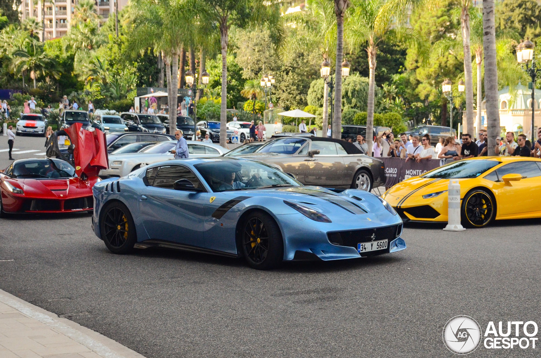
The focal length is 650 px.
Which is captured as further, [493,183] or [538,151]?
[538,151]

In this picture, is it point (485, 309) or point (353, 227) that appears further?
point (353, 227)

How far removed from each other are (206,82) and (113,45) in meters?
36.7

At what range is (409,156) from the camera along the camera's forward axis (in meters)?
18.2

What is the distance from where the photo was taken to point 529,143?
15.5 m

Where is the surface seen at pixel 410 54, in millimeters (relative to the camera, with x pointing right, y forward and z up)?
(14803, 69000, 13141)

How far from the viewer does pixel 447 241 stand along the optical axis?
32.7 ft

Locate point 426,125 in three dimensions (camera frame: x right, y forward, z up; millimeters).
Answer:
(13418, 56344, 4609)

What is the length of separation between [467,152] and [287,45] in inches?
809

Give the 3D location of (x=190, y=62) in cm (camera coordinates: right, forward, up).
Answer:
(-942, 7694, 1368)

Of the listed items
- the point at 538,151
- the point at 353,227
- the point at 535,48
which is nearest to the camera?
the point at 353,227

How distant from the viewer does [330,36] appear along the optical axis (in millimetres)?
32156

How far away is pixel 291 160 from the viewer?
16688mm

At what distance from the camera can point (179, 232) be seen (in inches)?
327

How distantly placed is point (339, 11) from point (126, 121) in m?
23.6

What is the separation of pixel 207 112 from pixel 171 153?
47.4 m

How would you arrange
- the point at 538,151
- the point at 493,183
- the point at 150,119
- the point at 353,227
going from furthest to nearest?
the point at 150,119
the point at 538,151
the point at 493,183
the point at 353,227

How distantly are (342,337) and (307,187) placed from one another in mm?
3833

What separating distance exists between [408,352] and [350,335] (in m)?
0.57

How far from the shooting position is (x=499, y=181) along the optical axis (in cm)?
1197

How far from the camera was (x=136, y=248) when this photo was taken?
30.6ft

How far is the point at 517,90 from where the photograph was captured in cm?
6431

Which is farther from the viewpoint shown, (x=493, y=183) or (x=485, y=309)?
(x=493, y=183)
